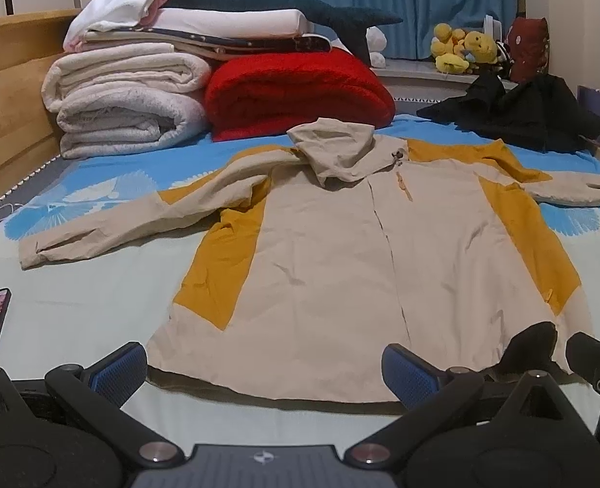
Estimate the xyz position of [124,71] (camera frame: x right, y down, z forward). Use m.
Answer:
(-0.569, -0.585, 1.022)

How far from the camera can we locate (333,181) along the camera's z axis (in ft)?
2.564

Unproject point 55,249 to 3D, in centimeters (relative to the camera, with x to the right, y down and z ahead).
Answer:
(-47.1, 0.7, 59.5)

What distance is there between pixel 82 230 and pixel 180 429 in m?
0.497

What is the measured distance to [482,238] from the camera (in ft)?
1.798

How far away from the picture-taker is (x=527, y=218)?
0.536 m

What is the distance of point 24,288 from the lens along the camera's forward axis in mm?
510

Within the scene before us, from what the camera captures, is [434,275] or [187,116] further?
[187,116]

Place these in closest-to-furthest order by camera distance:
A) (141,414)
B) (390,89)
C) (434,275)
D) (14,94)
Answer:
(141,414), (434,275), (14,94), (390,89)

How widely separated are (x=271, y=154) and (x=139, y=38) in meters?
0.720

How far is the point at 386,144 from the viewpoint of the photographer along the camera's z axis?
0.872m

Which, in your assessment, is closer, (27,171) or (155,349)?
(155,349)

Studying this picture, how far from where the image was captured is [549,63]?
133.5cm

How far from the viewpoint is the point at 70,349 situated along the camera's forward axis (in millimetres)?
401

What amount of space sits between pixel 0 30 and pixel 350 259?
1.323 meters

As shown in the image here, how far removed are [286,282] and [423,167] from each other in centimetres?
49.3

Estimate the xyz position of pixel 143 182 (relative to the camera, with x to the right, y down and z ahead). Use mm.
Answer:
(-395, -160, 862)

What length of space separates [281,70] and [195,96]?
30.6 centimetres

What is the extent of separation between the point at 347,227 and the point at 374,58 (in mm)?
1237

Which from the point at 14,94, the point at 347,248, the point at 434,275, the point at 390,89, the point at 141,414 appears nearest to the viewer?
the point at 141,414

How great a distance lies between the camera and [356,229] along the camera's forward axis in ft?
1.987

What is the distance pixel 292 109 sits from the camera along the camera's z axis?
3.516ft

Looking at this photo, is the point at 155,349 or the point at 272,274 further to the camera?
the point at 272,274
